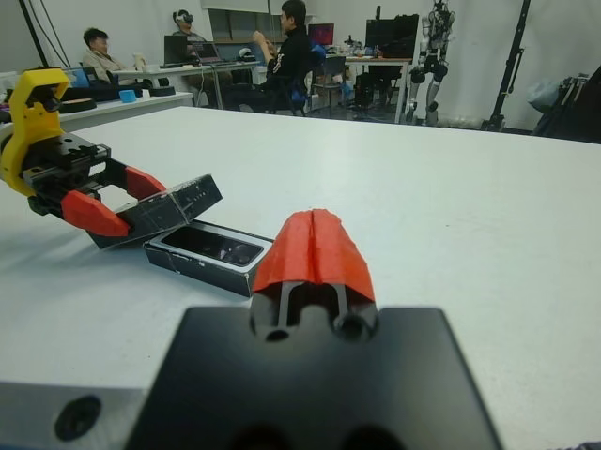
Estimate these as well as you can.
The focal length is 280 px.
From the viewpoint of this photo, the point at 99,132 is 0.614 m away.
From the viewpoint of this photo, the point at 1,224 is 0.305 m away.
Between the point at 114,97 and the point at 113,16, the distance is 2.164 m.
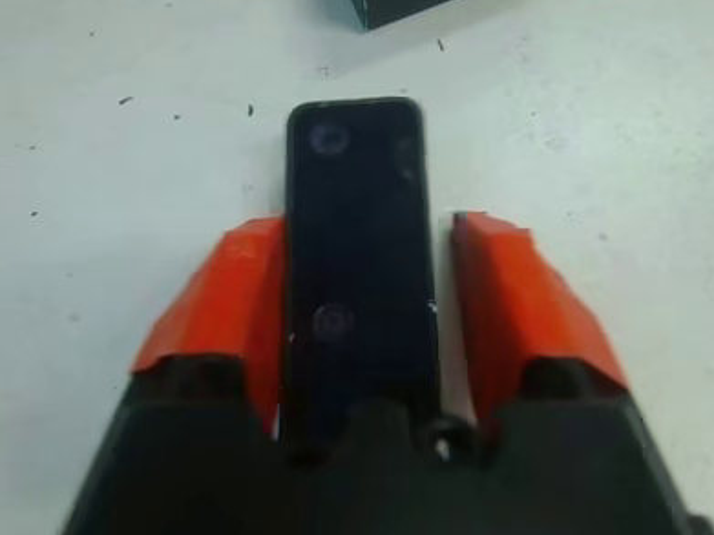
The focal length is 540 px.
From the viewpoint of this photo, the point at 709,17 is 0.122 m away.
From the viewpoint of this photo, the point at 79,101 is 0.137 m away.
Between the point at 327,146 and the point at 114,309, the distance is 0.059 m.
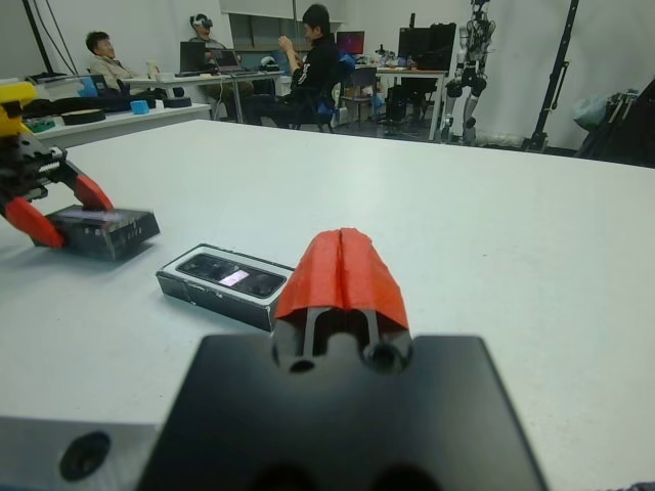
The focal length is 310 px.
From the viewpoint of this photo, the point at 629,54 is 2.200 m away.
From the viewpoint of this photo, the point at 547,401 is 0.169 m away.
Between the point at 122,36 and the point at 612,285, the distance is 3.481 m.
